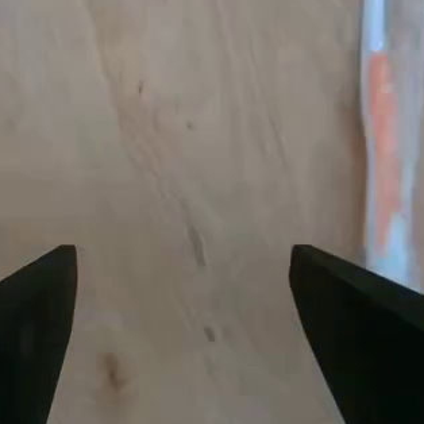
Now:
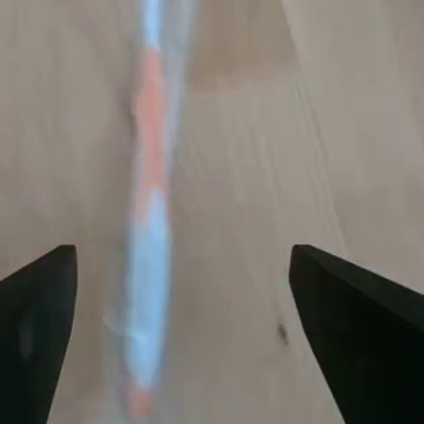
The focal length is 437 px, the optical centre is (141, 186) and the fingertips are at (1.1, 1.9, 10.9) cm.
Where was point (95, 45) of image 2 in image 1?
[313, 53]
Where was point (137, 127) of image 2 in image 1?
[367, 140]
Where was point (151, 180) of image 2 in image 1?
[389, 198]
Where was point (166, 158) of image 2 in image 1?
[406, 171]
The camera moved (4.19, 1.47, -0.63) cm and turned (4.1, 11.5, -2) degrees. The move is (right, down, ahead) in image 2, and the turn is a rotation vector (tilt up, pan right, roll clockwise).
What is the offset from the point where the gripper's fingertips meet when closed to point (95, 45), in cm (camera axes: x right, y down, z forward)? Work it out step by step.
In image 1: (313, 53)
Lens distortion: small
Without the rotation = (313, 53) rotated by (-4.1, -11.5, 2) degrees = (219, 97)
Parallax in x = 219 − 95 = 124 px
Pixels from centre = 219 − 141 = 78 px
Depth = (focal length × move right − pixels from centre × move ahead) / parallax = (437 × 4.19 − 78 × (-0.63)) / 124 = (1831.03 − (-49.14)) / 124 = 1880.17 / 124 = 15.2 cm
Right of the camera = (x − centre x) × depth / focal length = (95 − 141) × 15.2 / 437 = -1.6 cm
Down from the camera = (y − centre y) × depth / focal length = (45 − 186) × 15.2 / 437 = -4.9 cm
Offset = (right, down, depth) − fingertips = (-1.6, -4.9, 15.2) − (1.1, 1.9, 10.9) = (-2.7, -6.8, 4.3) cm
Is that point where the fingertips would close? no
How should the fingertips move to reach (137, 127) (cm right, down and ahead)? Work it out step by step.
In image 1: (367, 140)
Lens distortion: small
Without the rotation = (367, 140) rotated by (-4.1, -11.5, 2) degrees = (265, 180)
Parallax in x = 265 − 137 = 128 px
Pixels from centre = 265 − 141 = 124 px
Depth = (focal length × move right − pixels from centre × move ahead) / parallax = (437 × 4.19 − 124 × (-0.63)) / 128 = (1831.03 − (-78.12)) / 128 = 1909.15 / 128 = 14.9 cm
Right of the camera = (x − centre x) × depth / focal length = (137 − 141) × 14.9 / 437 = -0.1 cm
Down from the camera = (y − centre y) × depth / focal length = (127 − 186) × 14.9 / 437 = -2.0 cm
Offset = (right, down, depth) − fingertips = (-0.1, -2.0, 14.9) − (1.1, 1.9, 10.9) = (-1.2, -3.9, 4.0) cm
Is that point where the fingertips would close? no
